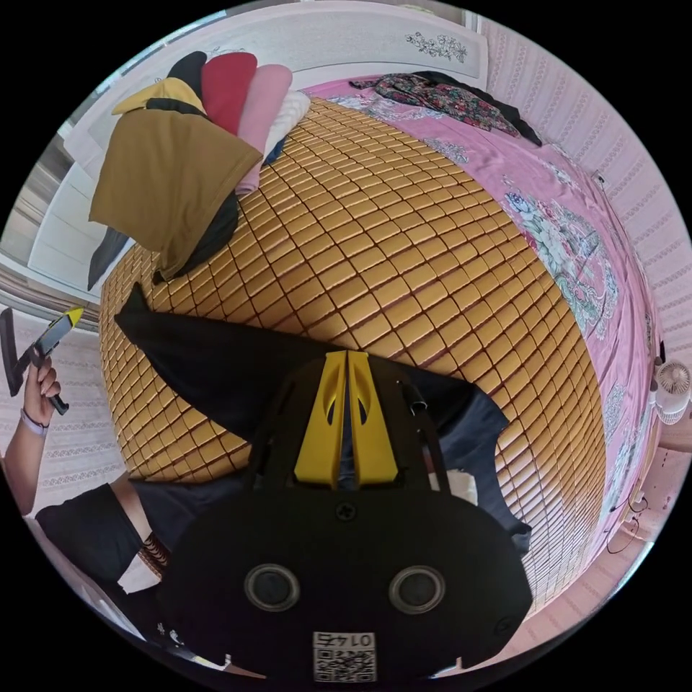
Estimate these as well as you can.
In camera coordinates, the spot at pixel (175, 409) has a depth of 17.7 centimetres.
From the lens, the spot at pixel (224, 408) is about 17.4 centimetres away.
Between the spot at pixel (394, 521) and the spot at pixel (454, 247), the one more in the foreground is the spot at pixel (394, 521).
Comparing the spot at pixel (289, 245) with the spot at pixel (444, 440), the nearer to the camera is the spot at pixel (444, 440).
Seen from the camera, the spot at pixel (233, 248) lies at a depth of 19.6 centimetres.
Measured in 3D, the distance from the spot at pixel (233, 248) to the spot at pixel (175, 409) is 19.9 centimetres.
